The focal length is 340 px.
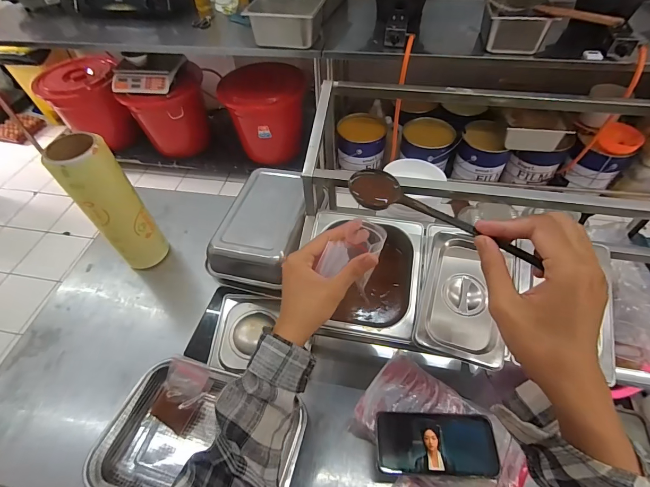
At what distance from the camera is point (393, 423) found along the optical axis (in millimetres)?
518

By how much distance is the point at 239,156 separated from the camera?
2.237m

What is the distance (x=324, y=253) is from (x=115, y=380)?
55.0cm

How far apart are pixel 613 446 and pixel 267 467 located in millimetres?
296

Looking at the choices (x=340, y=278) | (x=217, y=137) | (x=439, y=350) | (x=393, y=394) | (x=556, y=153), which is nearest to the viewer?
(x=340, y=278)

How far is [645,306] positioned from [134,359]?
2.939ft

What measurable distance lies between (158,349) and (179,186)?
180.9 cm

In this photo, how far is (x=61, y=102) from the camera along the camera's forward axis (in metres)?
2.160

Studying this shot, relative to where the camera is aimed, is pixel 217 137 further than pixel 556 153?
Yes

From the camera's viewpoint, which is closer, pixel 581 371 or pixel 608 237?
pixel 581 371

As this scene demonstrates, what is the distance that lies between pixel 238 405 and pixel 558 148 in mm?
2024

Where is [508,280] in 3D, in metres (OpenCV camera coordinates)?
(0.139, 0.028, 0.262)

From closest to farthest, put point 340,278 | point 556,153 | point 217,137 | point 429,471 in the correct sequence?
1. point 340,278
2. point 429,471
3. point 556,153
4. point 217,137

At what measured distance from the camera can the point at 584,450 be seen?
0.780ft

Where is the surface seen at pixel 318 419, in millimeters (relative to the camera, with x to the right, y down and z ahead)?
(-12, 306, 598)

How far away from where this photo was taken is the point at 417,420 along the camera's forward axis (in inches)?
20.28

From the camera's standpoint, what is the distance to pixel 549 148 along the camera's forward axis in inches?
69.77

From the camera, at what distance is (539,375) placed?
239mm

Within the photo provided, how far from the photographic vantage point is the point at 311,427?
59.5cm

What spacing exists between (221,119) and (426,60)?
4.238ft

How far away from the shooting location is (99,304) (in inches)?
29.93

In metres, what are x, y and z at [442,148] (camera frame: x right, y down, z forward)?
(0.647, -0.523, 1.904)

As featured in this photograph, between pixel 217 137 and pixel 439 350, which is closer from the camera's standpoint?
pixel 439 350
